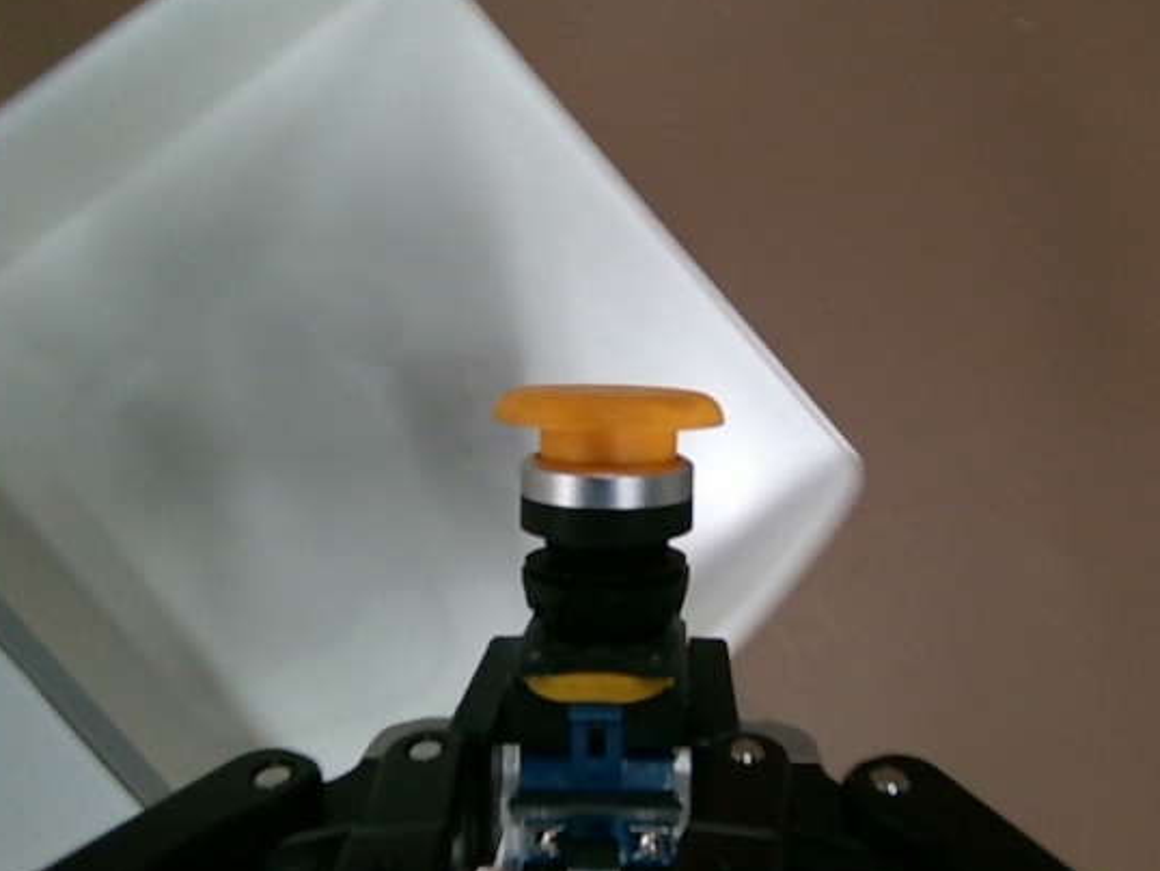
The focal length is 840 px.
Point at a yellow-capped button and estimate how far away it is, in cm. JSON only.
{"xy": [598, 425], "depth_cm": 14.1}
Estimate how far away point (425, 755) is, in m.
0.116
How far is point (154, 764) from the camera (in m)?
0.279
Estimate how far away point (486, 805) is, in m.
0.126
